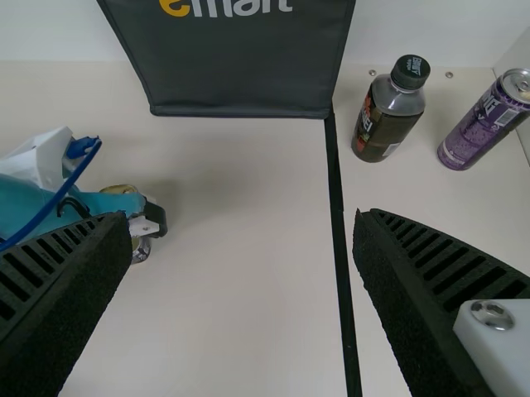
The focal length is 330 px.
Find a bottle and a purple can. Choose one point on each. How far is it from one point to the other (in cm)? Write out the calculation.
Bottle: at (392, 107), depth ≈ 40.1 cm
Purple can: at (501, 109), depth ≈ 39.0 cm
Gap across the image ≈ 12.8 cm
Depth gap = 40.1 - 39.0 = 1.1 cm
Total distance = √(gap across the image² + depth gap²) = √(12.8² + 1.1²) = 12.8 cm
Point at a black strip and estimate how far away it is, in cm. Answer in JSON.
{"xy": [332, 149], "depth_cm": 52.2}
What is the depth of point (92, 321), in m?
0.087
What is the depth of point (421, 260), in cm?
8.5
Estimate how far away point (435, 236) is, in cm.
9.2
